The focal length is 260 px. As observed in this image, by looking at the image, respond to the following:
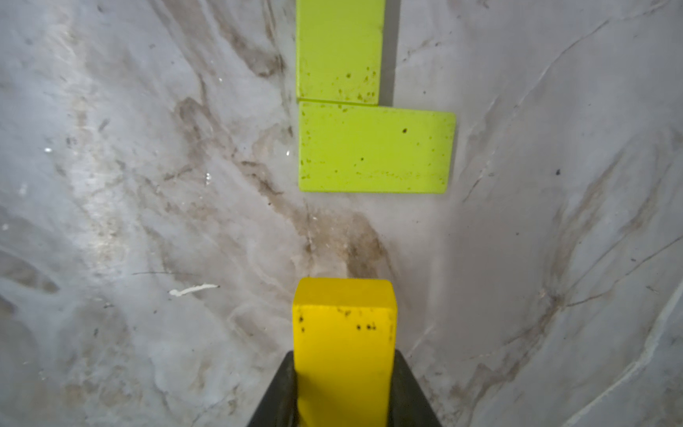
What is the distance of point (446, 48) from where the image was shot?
0.360 ft

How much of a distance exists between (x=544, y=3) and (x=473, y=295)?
0.424 feet

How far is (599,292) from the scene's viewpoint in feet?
0.516

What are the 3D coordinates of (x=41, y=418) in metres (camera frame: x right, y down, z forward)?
(-0.127, 0.081, 0.113)

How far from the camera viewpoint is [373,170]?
3.96 inches

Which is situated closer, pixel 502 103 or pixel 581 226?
pixel 502 103

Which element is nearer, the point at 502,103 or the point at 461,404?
the point at 502,103

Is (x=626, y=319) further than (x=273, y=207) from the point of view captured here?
Yes

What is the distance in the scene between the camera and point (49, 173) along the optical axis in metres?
0.094

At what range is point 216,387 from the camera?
0.125 m

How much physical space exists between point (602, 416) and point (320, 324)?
0.237 m

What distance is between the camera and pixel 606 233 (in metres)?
0.148

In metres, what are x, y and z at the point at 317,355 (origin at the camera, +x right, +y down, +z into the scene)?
(-0.007, 0.039, 0.079)

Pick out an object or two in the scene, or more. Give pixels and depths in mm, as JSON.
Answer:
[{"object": "yellow brick", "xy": [344, 339], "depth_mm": 78}]

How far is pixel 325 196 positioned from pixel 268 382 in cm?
9.0

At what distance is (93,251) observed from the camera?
0.102 m

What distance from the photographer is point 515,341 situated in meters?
0.153

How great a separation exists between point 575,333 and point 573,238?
60 mm
